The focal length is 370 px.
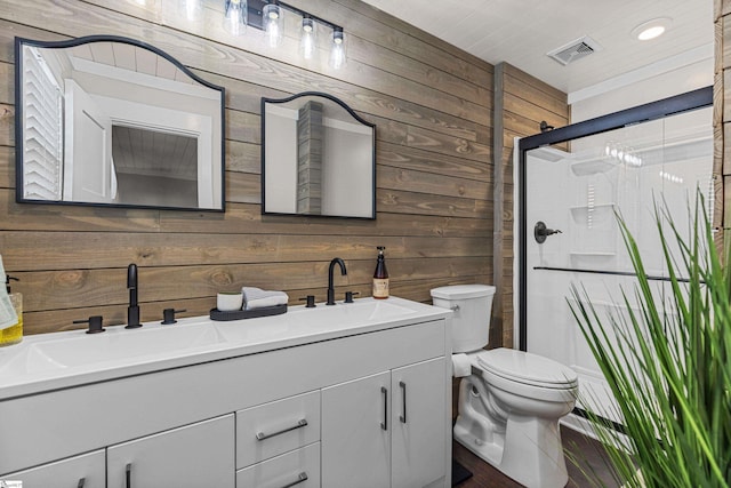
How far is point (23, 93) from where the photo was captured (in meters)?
1.16

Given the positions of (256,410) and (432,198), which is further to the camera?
(432,198)

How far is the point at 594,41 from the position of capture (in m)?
2.22

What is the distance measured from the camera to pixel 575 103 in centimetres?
290

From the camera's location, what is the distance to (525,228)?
2504 millimetres

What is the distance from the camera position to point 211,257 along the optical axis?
4.88 ft

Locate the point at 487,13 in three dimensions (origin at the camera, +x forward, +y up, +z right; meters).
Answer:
(1.98, 1.24, 0.66)

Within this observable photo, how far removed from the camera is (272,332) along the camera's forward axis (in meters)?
1.38

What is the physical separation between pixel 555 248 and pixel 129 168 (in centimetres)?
234

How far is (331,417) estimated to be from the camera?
1.24m

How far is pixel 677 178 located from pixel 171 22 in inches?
94.1

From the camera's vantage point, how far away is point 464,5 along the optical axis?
1.93 m

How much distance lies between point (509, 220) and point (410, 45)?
1.28 metres

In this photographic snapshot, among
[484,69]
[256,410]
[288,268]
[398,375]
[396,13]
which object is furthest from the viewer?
[484,69]

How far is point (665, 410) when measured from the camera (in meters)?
0.43

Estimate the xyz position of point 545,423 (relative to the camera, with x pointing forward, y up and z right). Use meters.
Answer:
(1.69, -0.82, 0.83)

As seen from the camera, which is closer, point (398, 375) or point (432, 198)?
point (398, 375)

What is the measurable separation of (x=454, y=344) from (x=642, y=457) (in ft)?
5.10

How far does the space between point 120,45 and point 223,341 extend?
1.11m

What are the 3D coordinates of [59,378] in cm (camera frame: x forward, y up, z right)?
(83, -31, -69)

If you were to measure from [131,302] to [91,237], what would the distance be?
26 cm

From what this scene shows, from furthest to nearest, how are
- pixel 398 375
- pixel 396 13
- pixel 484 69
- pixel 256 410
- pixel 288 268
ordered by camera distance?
pixel 484 69, pixel 396 13, pixel 288 268, pixel 398 375, pixel 256 410

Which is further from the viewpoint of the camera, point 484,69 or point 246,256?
point 484,69
